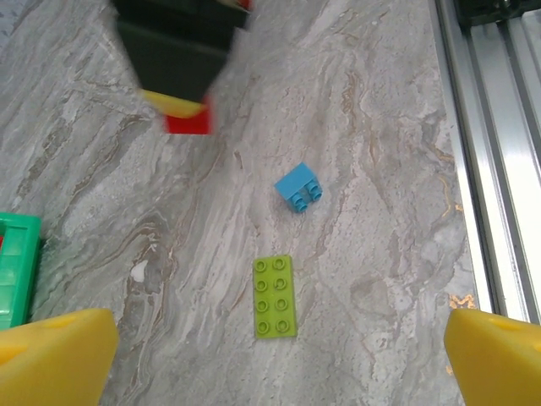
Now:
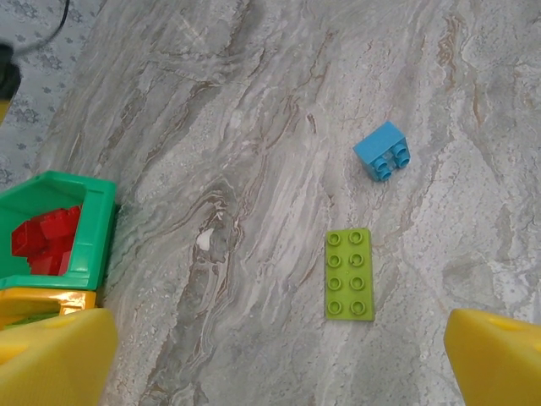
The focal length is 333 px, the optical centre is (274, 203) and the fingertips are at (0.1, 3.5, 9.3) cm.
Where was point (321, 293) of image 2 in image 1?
[251, 315]
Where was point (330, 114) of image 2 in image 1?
[254, 151]
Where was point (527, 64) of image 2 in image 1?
[406, 117]
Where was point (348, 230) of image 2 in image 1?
[272, 257]
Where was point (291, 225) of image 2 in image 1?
[222, 254]
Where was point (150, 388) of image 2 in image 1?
out of view
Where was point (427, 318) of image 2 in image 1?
[339, 329]
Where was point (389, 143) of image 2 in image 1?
[303, 181]
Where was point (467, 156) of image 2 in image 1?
[366, 191]
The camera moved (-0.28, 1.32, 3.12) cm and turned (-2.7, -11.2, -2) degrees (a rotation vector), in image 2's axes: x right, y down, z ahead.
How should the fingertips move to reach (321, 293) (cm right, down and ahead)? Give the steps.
Match in image 1: (251, 315)
Lens distortion: small
With the camera's turn undone = (251, 315) rotated by (2.7, 11.2, 2) degrees = (313, 298)
Disparity in x = 313 - 321 = -8 px, too small to triangulate
Depth by eye ≈ 24.6 cm
Right of the camera = (x - centre x) * depth / focal length = (321 - 274) * 24.6 / 333 = 3.5 cm
Down from the camera = (y - centre y) * depth / focal length = (293 - 203) * 24.6 / 333 = 6.6 cm
From the fingertips = (right, down, depth) - fingertips = (3.5, 6.6, 24.6) - (0.1, 3.5, 9.3) = (3.4, 3.1, 15.3) cm
Would the fingertips close on that exact spot? no
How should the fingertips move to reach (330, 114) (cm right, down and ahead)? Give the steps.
Match in image 1: (254, 151)
Lens distortion: small
With the camera's turn undone = (254, 151) rotated by (2.7, 11.2, 2) degrees = (322, 135)
Disparity in y = 135 - 114 = 21 px
Pixels from centre = 135 - 203 = -68 px
Depth = (focal length * move down - pixels from centre * move ahead) / disparity = (333 * 1.32 - (-68) * 3.12) / 21 = (439.56 - (-212.16)) / 21 = 651.72 / 21 = 31.0 cm
Right of the camera = (x - centre x) * depth / focal length = (330 - 274) * 31.0 / 333 = 5.2 cm
Down from the camera = (y - centre y) * depth / focal length = (114 - 203) * 31.0 / 333 = -8.3 cm
From the fingertips = (right, down, depth) - fingertips = (5.2, -8.3, 31.0) - (0.1, 3.5, 9.3) = (5.1, -11.8, 21.7) cm
Would the fingertips close on that exact spot? no
